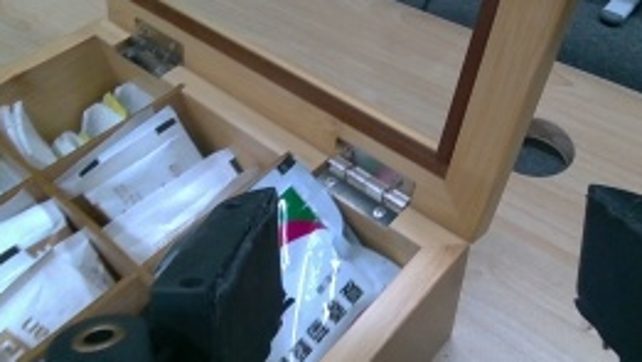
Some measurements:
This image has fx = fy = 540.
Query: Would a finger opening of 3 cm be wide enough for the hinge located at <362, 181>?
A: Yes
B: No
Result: A
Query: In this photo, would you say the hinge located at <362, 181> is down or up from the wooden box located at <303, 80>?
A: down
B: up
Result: A
